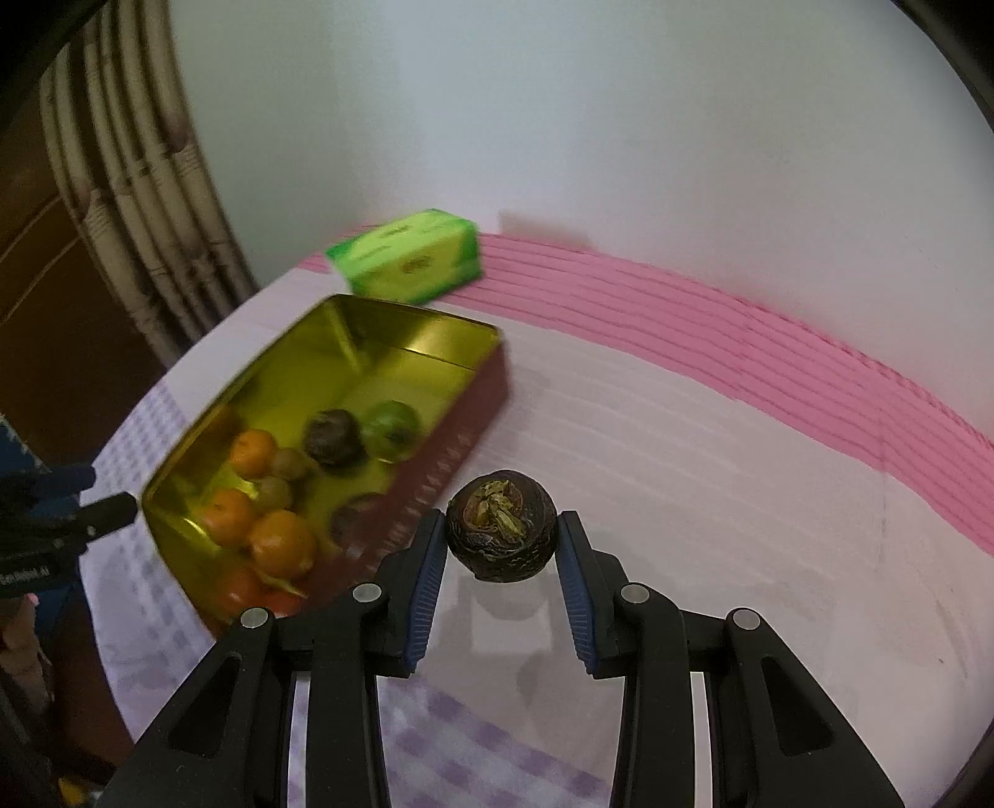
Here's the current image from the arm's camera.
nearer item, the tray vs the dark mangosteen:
the dark mangosteen
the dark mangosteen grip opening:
3 centimetres
